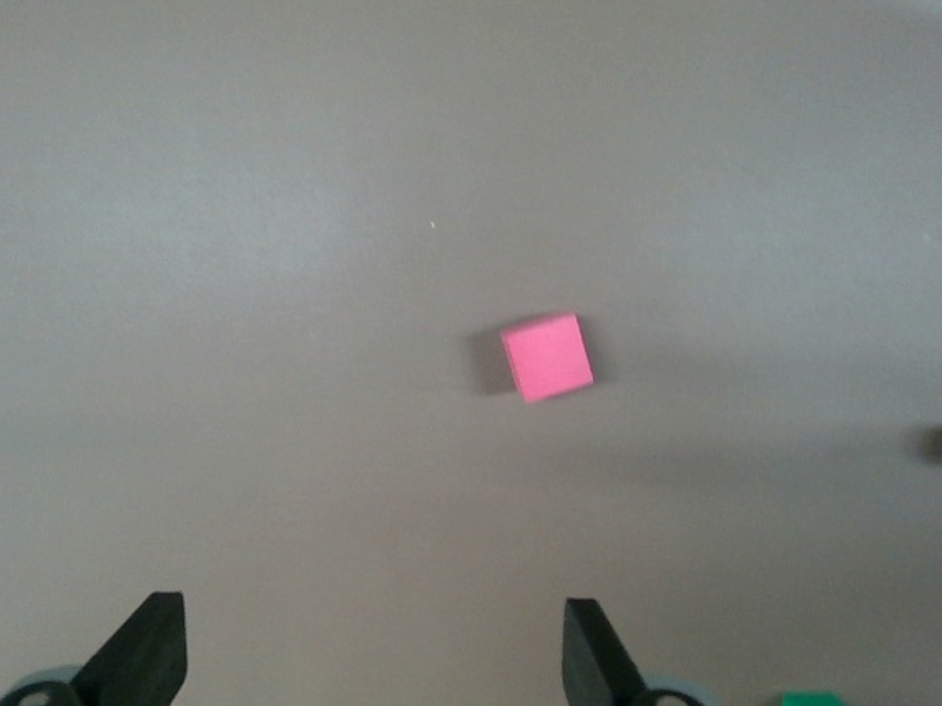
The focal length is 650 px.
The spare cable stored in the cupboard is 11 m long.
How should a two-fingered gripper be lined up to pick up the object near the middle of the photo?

Rotate to match two opposite sides

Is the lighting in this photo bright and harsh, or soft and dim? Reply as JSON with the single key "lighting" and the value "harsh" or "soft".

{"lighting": "soft"}

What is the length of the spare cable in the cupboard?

The spare cable is 11 m long.

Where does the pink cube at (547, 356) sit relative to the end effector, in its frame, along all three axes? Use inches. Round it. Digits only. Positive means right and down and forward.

[+5, -2, +15]

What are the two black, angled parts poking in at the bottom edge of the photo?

They are most likely the fingers of the gripper that the camera is mounted on.

